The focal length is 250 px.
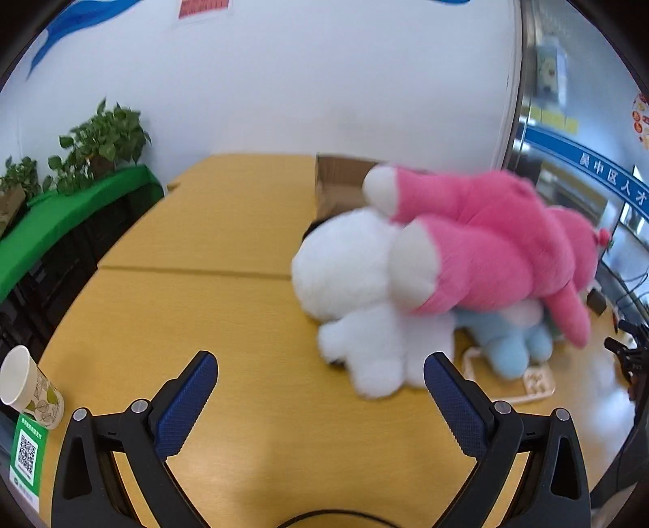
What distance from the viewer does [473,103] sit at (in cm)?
75.3

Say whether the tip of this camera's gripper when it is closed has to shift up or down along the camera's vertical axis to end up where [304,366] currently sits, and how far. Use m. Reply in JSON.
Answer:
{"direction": "down", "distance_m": 0.044}

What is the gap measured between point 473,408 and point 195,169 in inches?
36.45

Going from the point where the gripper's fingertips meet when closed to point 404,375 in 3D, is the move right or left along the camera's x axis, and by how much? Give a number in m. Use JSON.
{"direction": "right", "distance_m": 0.072}

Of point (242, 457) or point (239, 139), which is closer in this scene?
point (242, 457)

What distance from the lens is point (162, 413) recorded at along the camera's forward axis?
0.199ft

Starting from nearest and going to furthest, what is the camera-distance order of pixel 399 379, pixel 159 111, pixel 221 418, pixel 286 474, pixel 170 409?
pixel 170 409 → pixel 286 474 → pixel 221 418 → pixel 399 379 → pixel 159 111

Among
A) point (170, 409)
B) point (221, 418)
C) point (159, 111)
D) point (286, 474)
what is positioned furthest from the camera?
point (159, 111)

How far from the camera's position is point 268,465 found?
14.3 centimetres

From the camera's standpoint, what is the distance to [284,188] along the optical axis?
0.582 meters

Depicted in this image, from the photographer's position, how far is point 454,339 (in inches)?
10.15

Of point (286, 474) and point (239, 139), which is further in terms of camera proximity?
point (239, 139)

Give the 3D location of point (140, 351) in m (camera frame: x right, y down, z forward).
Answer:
(-0.187, 0.074, 0.201)

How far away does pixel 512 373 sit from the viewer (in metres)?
0.187

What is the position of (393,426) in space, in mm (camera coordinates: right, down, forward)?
(60, 122, 177)

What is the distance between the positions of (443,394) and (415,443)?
0.120m

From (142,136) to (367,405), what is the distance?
124.9 cm

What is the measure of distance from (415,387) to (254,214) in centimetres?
39.8

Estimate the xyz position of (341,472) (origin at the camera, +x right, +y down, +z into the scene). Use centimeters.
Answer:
(1.5, 14.2, 14.4)

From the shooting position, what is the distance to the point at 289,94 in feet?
2.552

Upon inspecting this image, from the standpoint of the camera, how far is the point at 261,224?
1.391ft

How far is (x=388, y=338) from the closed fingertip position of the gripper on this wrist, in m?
0.082

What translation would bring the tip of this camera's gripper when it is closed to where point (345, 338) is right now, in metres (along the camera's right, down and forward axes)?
(0.019, 0.012, 0.067)

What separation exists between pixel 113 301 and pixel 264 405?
248 mm

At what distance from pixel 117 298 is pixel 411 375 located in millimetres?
358

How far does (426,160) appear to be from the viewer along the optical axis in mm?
955
